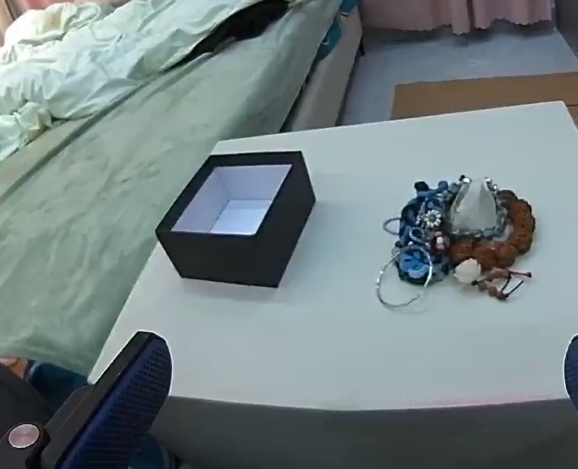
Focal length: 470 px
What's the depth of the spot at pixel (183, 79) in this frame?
The spot at pixel (183, 79) sits about 878 mm away.
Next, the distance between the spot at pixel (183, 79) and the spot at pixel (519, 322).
Looks like 786 mm.
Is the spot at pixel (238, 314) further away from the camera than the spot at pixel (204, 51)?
nope
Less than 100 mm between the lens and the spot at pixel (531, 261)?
nope
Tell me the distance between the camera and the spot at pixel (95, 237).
It's 534 mm away.
